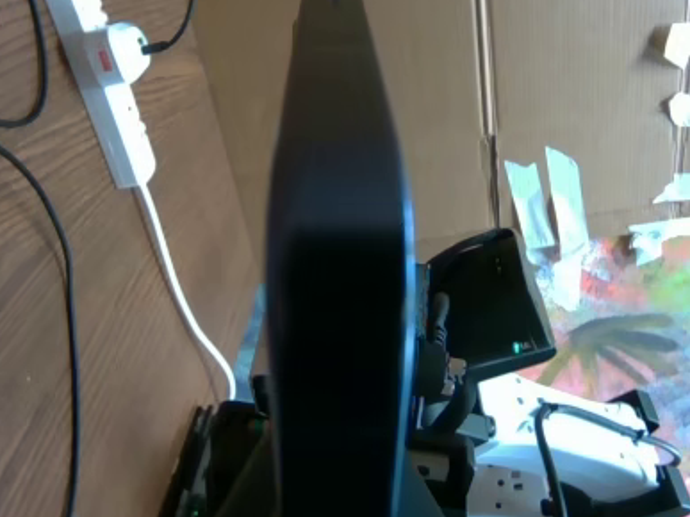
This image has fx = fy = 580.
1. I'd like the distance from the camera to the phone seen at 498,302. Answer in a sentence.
Seen from the camera, the phone seen at 498,302 lies at a depth of 27.0 centimeters.
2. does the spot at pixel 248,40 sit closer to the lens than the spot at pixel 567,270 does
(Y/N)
Y
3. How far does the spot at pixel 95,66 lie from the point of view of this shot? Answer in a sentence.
The camera sees the spot at pixel 95,66 at a depth of 49.5 centimeters.
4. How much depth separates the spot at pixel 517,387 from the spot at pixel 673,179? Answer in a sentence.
Relative to the camera, the spot at pixel 673,179 is deeper than the spot at pixel 517,387 by 61.1 centimeters.
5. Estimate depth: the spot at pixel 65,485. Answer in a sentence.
Looking through the camera, the spot at pixel 65,485 is about 43.4 centimeters away.
